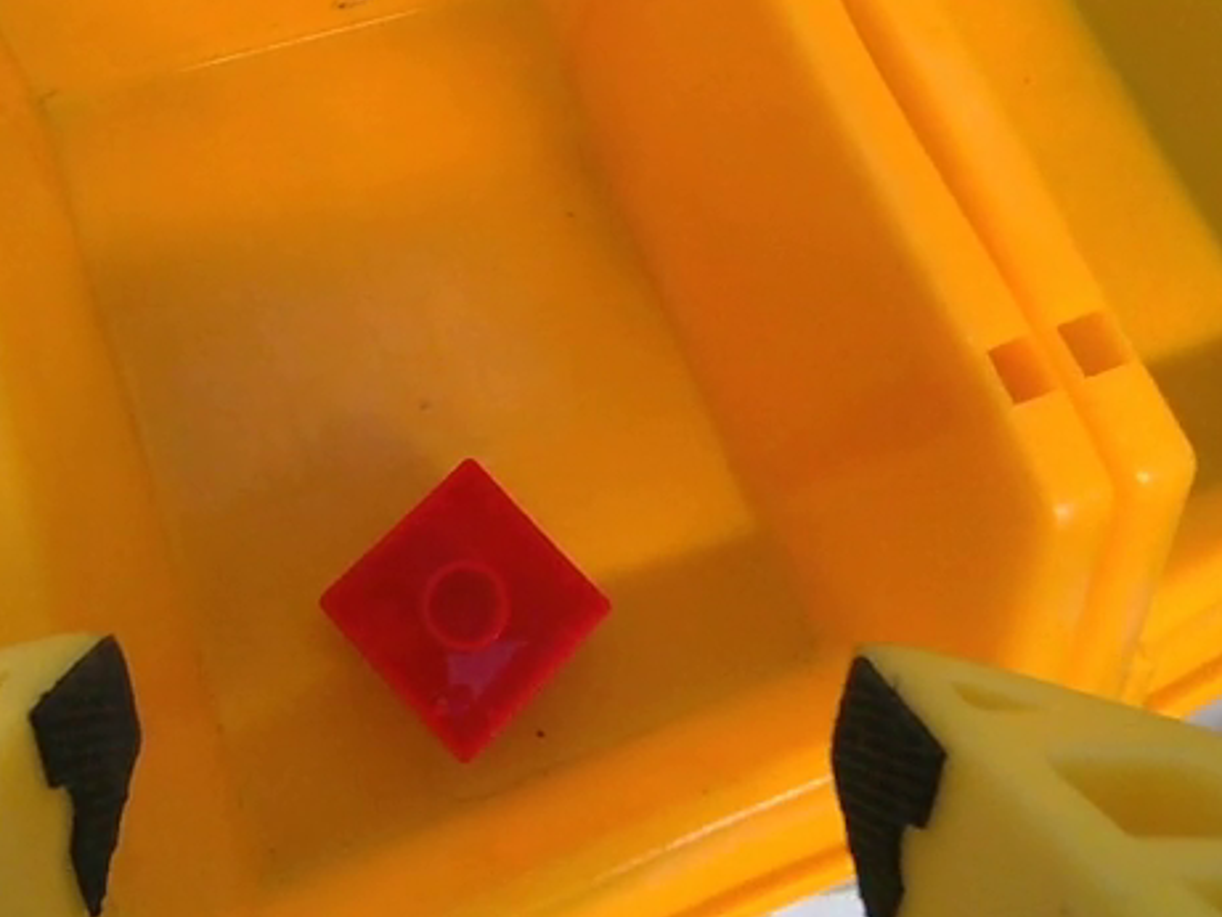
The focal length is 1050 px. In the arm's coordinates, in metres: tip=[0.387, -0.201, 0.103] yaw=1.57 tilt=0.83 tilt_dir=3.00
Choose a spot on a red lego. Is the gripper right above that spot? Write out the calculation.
Red lego: pixel (465, 605)
Spot straight below the gripper: (414, 697)
Offset right in the image ≈ 0.007 m
Offset up in the image ≈ 0.013 m
Image right, in the arm's axes = (cos(yaw), sin(yaw)) = (cos(1.57), sin(1.57)) = (0.001, 1.000)
Image up, in the arm's axes = (-sin(yaw), cos(yaw)) = (-1.000, 0.001)
Move = offset right × image right + offset up × image up = 0.007 × (0.001, 1.000) + 0.013 × (-1.000, 0.001) = (-0.013, 0.007) m
New position = tip + move = (0.387, -0.201) + (-0.013, 0.007) = (0.374, -0.194) m
Distance to move = √((-0.013)² + 0.007²) = 0.015 m
Lined up (within 0.02 m)? 0.015 < 0.02, so yes
